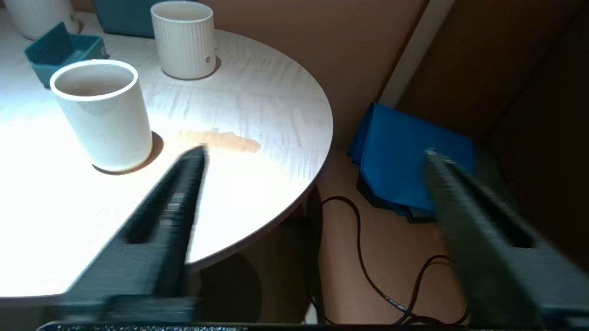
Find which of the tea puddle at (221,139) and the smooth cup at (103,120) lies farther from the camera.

the tea puddle

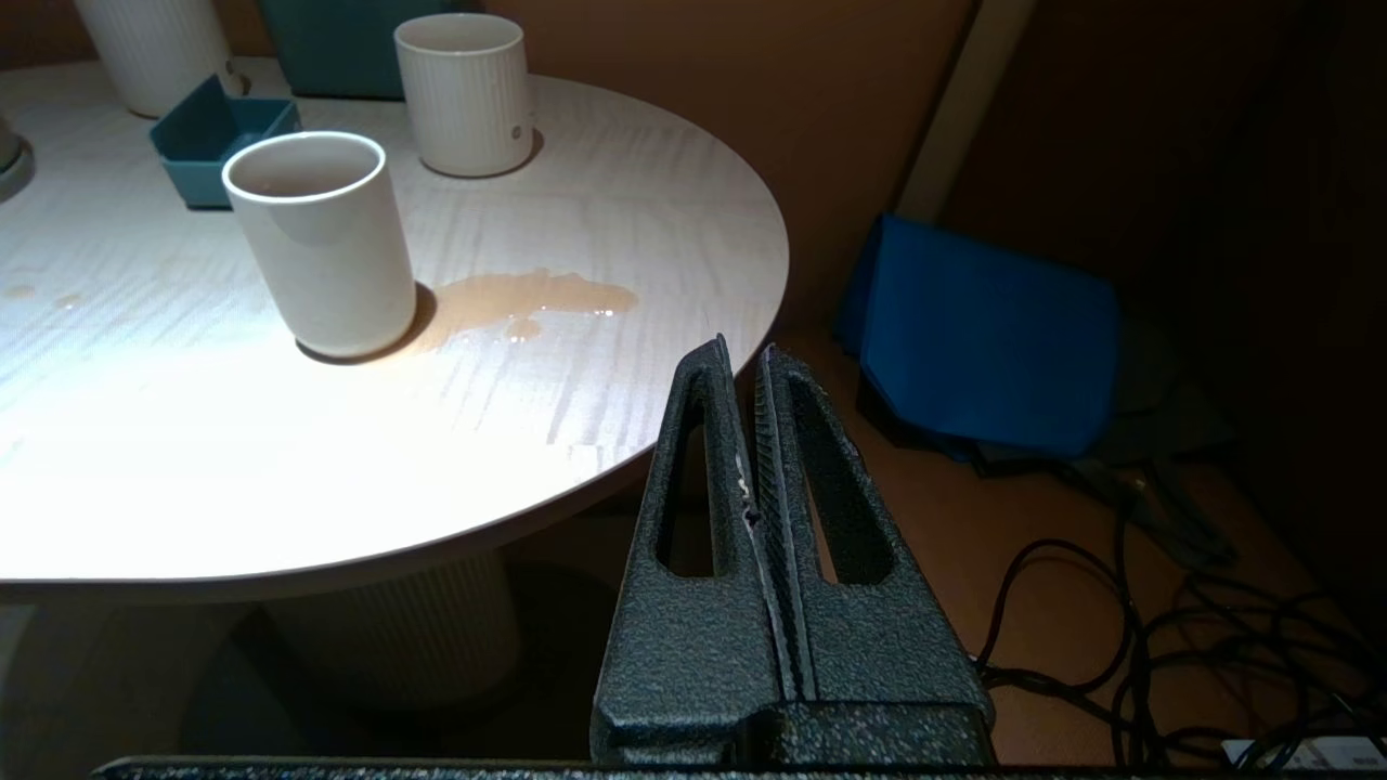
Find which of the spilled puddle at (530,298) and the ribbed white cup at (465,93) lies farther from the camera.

the ribbed white cup

